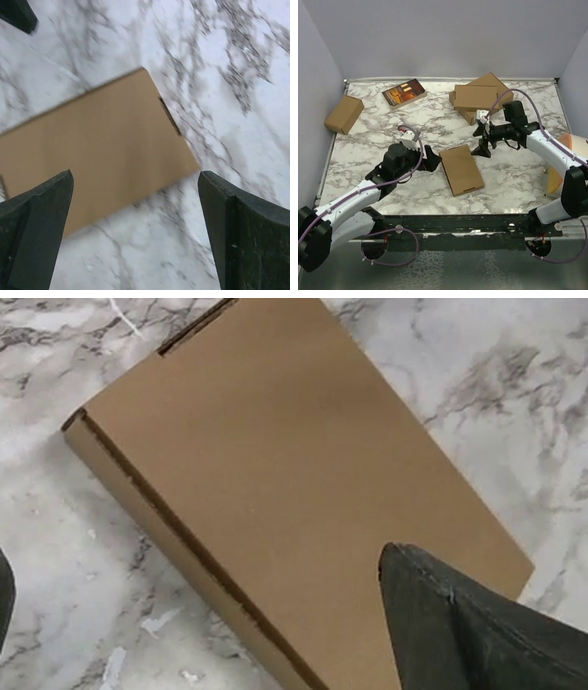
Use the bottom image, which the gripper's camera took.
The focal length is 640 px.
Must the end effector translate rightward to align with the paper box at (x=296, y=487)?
Yes.
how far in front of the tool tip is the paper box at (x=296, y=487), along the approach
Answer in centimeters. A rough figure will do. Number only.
9
